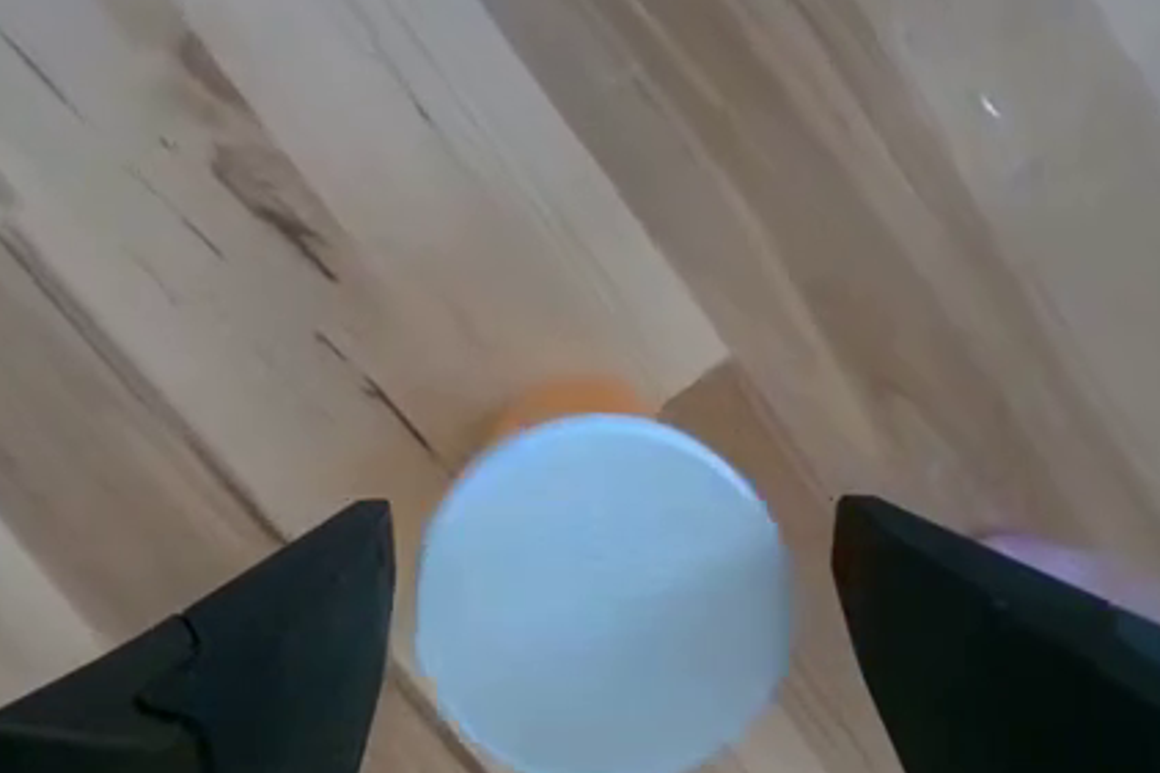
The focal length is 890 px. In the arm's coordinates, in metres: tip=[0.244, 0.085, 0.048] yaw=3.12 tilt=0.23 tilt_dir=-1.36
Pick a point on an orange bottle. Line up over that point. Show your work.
Orange bottle: at (600, 598)
Spot straight below the gripper: (630, 536)
Gap right in the picture ≈ -0.003 m
Gap up in the picture ≈ -0.001 m
Picture right, in the arm's axes = (cos(yaw), sin(yaw)) = (cos(3.12), sin(3.12)) = (-1.000, 0.022)
Picture up, in the arm's axes = (-sin(yaw), cos(yaw)) = (-0.022, -1.000)
Move = gap right × picture right + gap up × picture up = -0.003 × (-1.000, 0.022) + (-0.001) × (-0.022, -1.000) = (0.003, 0.001) m
Target = tip + move = (0.244, 0.085) + (0.003, 0.001) = (0.247, 0.086) m
Length of the move = √(0.003² + 0.001²) = 0.003 m
Lined up to begin with (within 0.02 m)? 0.003 < 0.02, so yes
